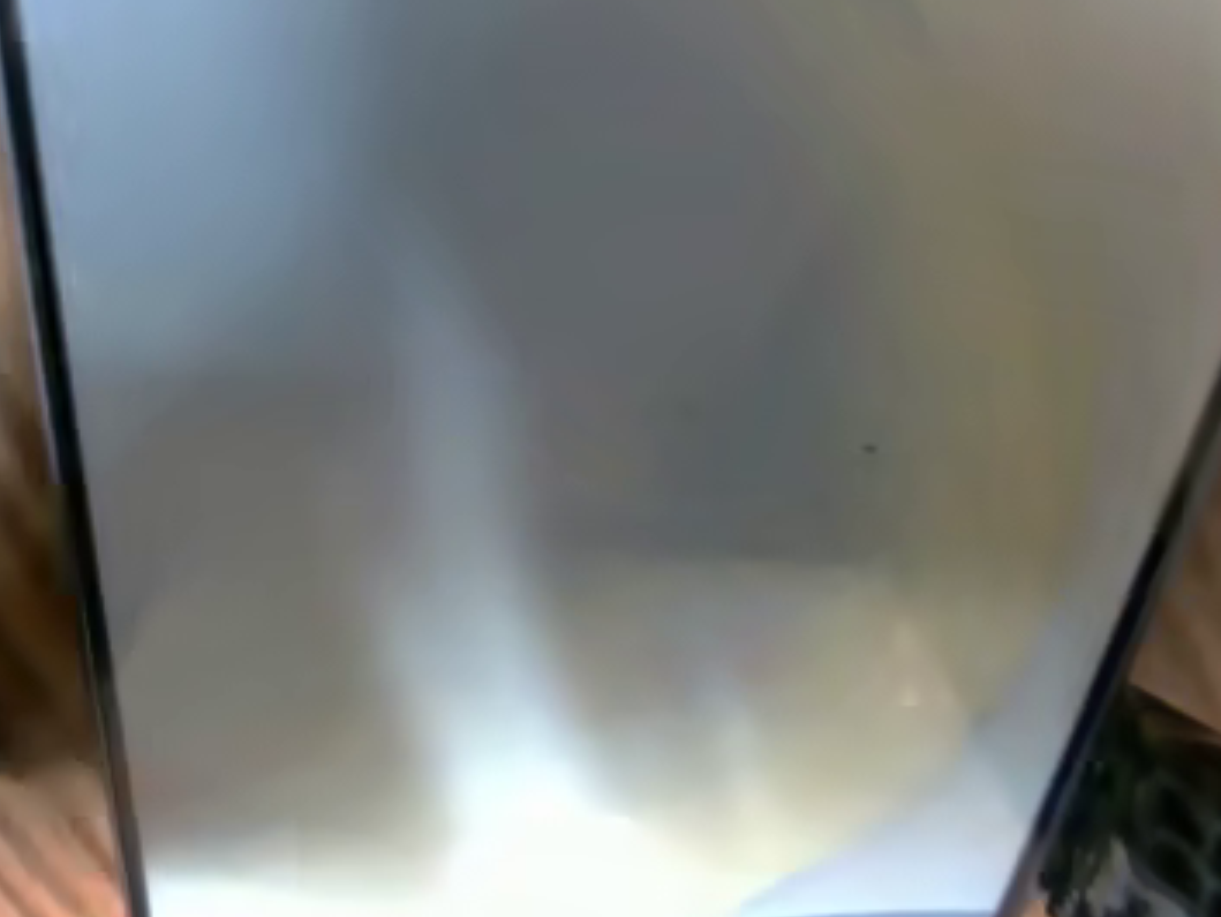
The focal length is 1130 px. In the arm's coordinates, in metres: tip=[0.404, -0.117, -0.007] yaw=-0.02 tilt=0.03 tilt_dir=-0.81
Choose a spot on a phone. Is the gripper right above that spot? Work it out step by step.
Phone: pixel (683, 91)
Where the gripper would land: (510, 713)
Gap right in the image ≈ 0.012 m
Gap up in the image ≈ 0.054 m
Image right, in the arm's axes = (cos(yaw), sin(yaw)) = (cos(-0.02), sin(-0.02)) = (1.000, -0.020)
Image up, in the arm's axes = (-sin(yaw), cos(yaw)) = (0.020, 1.000)
Move = gap right * image right + gap up * image up = 0.012 * (1.000, -0.020) + 0.054 * (0.020, 1.000) = (0.013, 0.054) m
New position = tip + move = (0.404, -0.117) + (0.013, 0.054) = (0.417, -0.063) m
Distance to move = sqrt(0.013^2 + 0.054^2) = 0.056 m
Lined up (within 0.02 m)? 0.056 >= 0.02, so no
